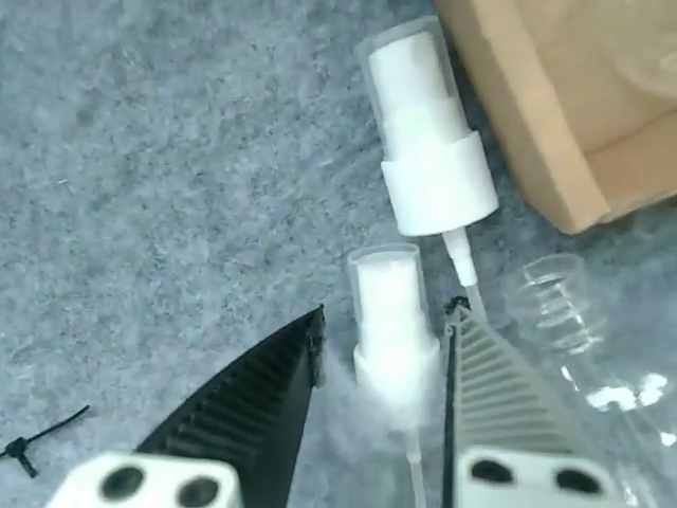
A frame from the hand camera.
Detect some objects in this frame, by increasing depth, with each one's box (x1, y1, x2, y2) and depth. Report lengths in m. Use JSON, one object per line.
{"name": "white spray pump", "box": [359, 17, 498, 318], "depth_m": 0.096}
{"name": "clear plastic bottle", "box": [590, 0, 677, 98], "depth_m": 0.101}
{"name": "cardboard box", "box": [436, 0, 677, 233], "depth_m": 0.109}
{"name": "white spray pump", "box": [348, 243, 442, 508], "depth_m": 0.113}
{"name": "black zip tie", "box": [0, 405, 90, 478], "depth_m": 0.156}

